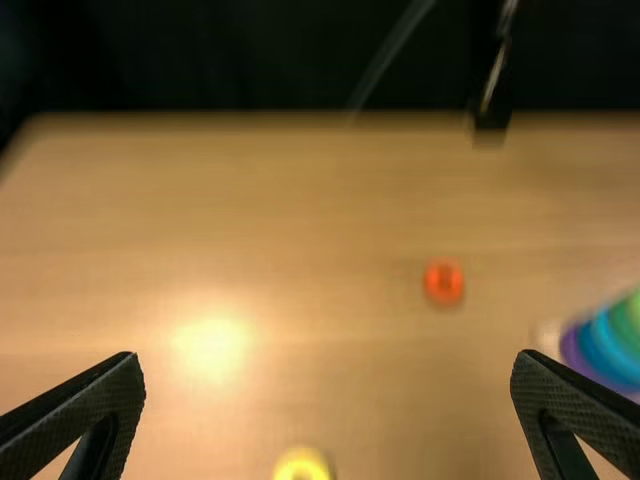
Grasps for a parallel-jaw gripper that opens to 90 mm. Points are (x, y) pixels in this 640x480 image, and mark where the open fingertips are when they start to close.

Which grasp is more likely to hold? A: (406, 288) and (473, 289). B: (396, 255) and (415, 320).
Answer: A

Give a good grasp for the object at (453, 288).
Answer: [[414, 275], [470, 301]]

